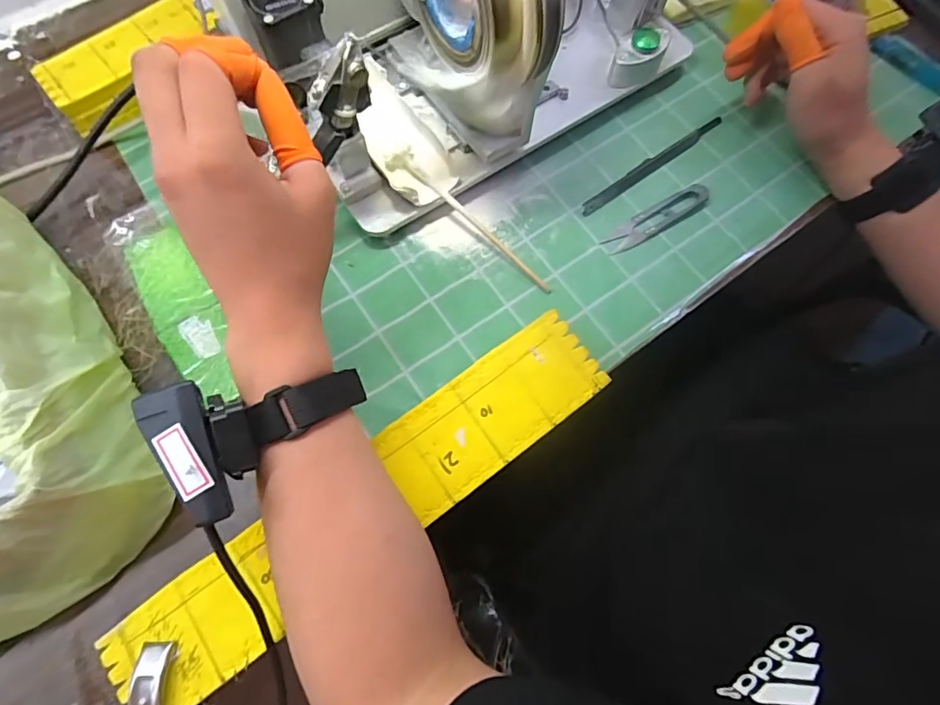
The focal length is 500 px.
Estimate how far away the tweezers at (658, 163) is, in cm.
43.3
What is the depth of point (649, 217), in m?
0.413
